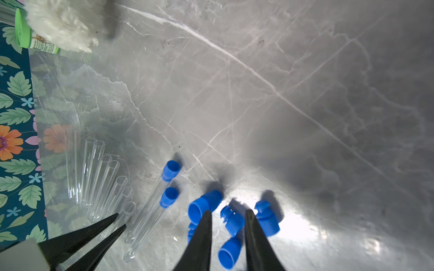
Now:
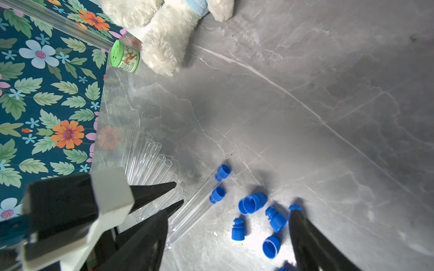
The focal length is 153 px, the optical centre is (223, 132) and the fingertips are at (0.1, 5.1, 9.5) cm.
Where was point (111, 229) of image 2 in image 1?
out of view
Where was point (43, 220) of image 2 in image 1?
out of view
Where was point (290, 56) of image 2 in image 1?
[232, 2]
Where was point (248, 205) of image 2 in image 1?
[195, 212]
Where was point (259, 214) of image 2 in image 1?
[214, 216]
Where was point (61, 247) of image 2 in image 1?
out of view
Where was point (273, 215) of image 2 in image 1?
[229, 217]
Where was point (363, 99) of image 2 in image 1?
[325, 54]
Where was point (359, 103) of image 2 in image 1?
[320, 60]
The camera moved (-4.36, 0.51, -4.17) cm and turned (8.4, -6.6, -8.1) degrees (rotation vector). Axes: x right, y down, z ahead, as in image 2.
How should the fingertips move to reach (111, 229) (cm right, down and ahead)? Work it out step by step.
In image 1: out of view, so can't triangulate
Depth by eye ≈ 16.9 cm
Right of the camera ≈ -12.6 cm
Down from the camera ≈ 10.1 cm
From the fingertips = (right, down, depth) − fingertips = (-12.6, 10.1, 16.9) − (0.1, 5.1, 9.5) = (-12.7, 5.0, 7.4) cm
Between the fingers? no
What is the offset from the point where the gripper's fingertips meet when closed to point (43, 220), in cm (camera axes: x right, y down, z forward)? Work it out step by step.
In image 1: out of view, so can't triangulate
Depth by eye ≈ 7.6 cm
Right of the camera ≈ -9.0 cm
Down from the camera ≈ 4.1 cm
From the fingertips = (right, down, depth) − fingertips = (-9.0, 4.1, 7.6) − (0.1, 5.1, 9.5) = (-9.1, -1.0, -1.9) cm
Between the fingers? no
